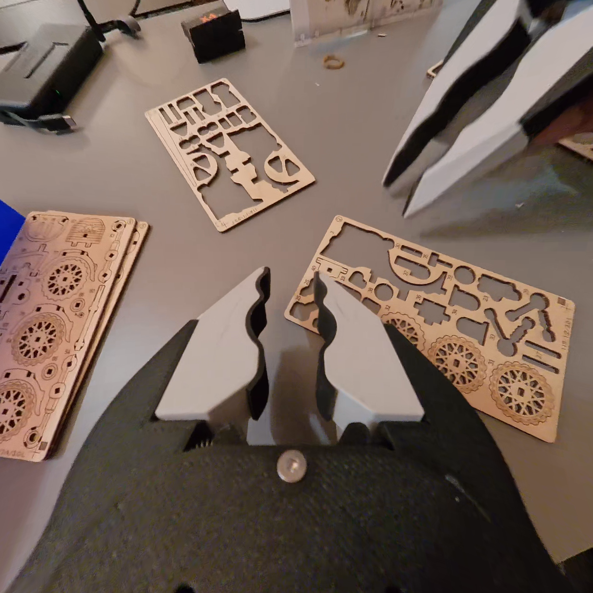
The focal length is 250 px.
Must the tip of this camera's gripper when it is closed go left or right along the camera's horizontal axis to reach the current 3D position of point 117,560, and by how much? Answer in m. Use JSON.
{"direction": "left", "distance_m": 0.028}

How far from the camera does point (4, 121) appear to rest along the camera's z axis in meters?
0.245

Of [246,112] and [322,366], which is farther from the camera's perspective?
[246,112]

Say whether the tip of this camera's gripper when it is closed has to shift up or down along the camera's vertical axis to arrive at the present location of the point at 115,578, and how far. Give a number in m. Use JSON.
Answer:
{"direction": "down", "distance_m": 0.057}

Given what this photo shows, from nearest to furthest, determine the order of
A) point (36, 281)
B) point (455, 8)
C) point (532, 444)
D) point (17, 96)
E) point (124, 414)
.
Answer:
point (124, 414) < point (532, 444) < point (36, 281) < point (17, 96) < point (455, 8)

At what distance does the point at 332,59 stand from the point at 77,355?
352 millimetres

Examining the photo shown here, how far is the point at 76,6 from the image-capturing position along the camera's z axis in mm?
322

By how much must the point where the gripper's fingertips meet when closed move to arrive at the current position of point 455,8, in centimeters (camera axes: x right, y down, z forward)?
(18.0, -31.2, 12.9)

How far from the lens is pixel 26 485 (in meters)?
0.141

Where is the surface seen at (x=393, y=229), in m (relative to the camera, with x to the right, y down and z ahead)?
(0.074, -0.050, 0.189)

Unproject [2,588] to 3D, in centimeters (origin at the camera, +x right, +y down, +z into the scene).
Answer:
(-14.9, 14.8, 12.6)

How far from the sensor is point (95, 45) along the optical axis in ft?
0.893

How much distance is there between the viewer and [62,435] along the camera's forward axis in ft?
0.490

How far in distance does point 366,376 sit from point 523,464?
13.6 cm

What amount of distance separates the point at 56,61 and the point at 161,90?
10.0 centimetres

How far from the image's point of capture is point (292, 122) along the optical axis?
0.233 metres

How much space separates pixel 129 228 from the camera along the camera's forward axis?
0.193 m

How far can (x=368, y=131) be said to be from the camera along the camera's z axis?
0.735 feet

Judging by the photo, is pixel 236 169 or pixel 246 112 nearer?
pixel 236 169

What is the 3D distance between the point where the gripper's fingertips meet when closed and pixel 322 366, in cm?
8.3

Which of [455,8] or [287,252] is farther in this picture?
[455,8]

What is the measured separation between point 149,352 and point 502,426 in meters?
0.218

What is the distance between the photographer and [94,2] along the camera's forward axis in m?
0.323

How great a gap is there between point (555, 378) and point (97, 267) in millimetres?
308

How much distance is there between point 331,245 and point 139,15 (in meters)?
0.407

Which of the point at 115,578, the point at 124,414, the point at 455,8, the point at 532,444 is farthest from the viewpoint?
the point at 455,8

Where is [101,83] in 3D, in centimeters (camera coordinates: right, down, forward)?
(-20.8, -22.7, 26.6)
